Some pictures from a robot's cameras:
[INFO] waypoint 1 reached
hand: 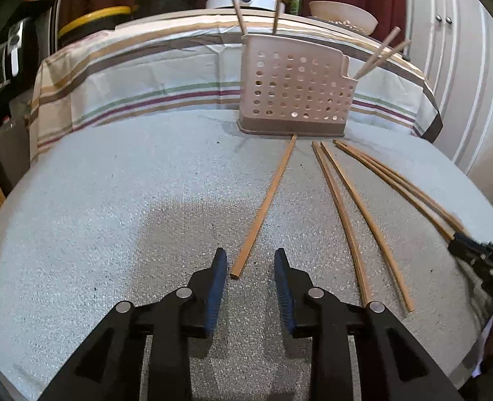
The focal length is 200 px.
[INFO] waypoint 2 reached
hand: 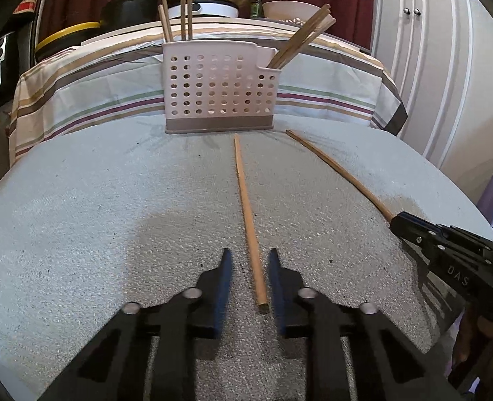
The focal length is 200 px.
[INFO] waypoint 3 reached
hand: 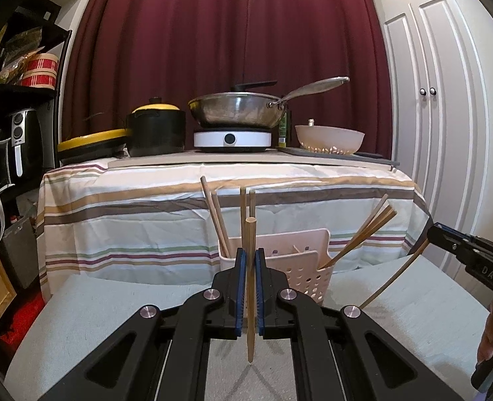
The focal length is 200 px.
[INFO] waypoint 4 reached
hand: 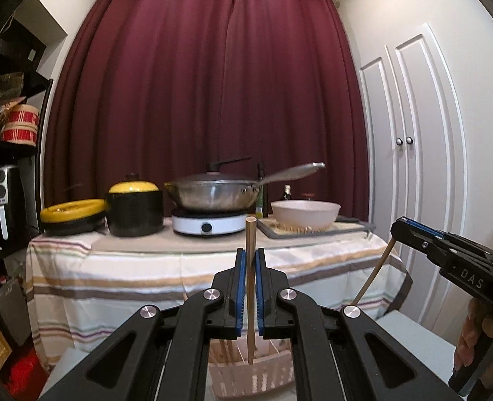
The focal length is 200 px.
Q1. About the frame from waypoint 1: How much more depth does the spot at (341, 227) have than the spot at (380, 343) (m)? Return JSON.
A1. {"value_m": 0.114}

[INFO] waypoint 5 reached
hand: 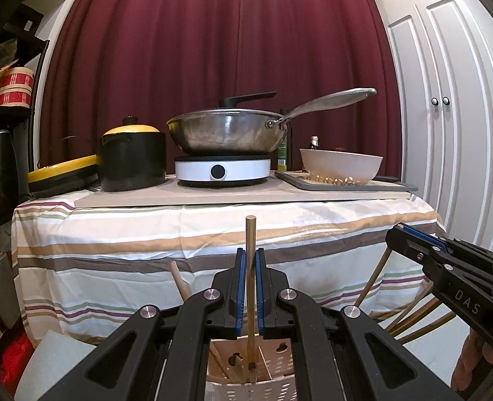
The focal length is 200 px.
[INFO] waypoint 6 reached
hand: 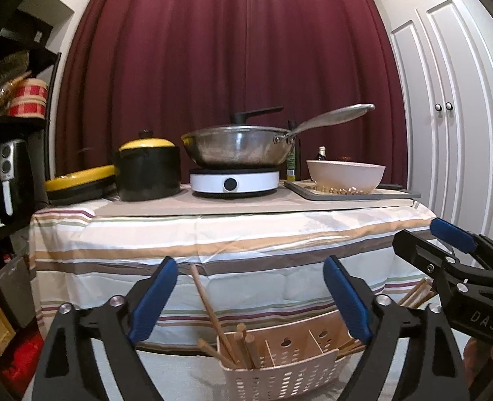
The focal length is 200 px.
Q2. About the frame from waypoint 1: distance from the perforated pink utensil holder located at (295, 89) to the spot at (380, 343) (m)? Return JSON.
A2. {"value_m": 0.289}

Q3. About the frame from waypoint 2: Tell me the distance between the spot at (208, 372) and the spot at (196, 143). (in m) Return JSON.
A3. {"value_m": 0.256}

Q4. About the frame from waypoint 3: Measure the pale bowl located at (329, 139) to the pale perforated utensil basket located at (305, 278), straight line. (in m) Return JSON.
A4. {"value_m": 0.405}

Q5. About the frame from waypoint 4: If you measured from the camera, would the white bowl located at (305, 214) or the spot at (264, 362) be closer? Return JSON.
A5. {"value": "spot at (264, 362)"}

